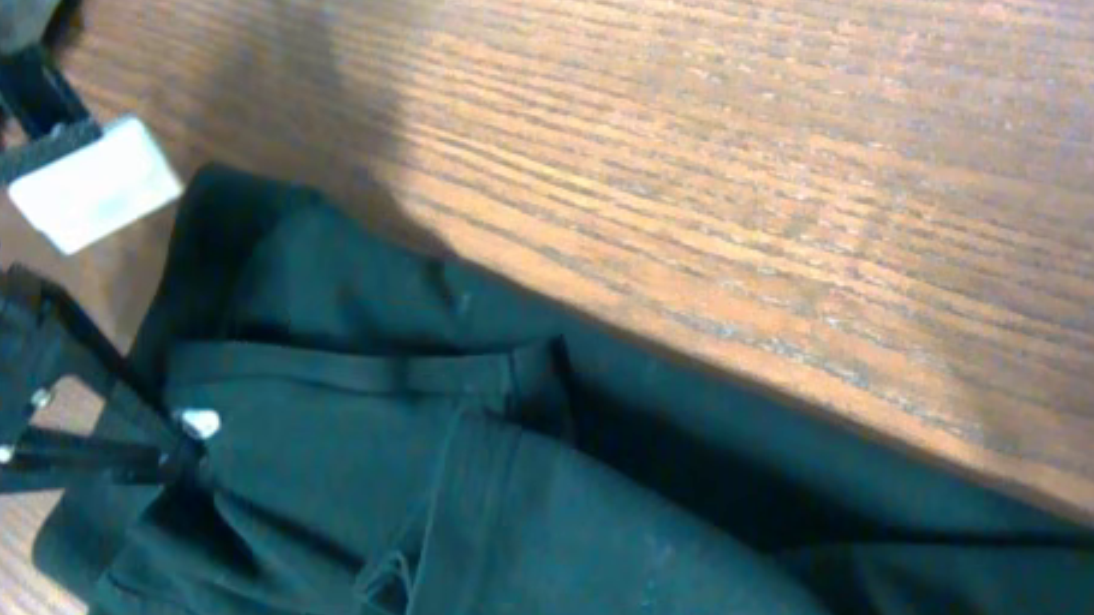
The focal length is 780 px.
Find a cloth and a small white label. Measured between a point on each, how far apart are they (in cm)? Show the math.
Cloth: pixel (489, 479), depth ≈ 24.9 cm
Small white label: pixel (109, 183), depth ≈ 23.7 cm
Gap in the image plane ≈ 14.7 cm
Depth gap = 24.9 - 23.7 = 1.2 cm
Straight-line distance = sqrt(gap in the image plane^2 + depth gap^2) = sqrt(14.7^2 + 1.2^2) = 14.7 cm
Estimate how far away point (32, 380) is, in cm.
23.4
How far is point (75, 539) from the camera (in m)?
0.29
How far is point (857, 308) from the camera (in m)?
0.25
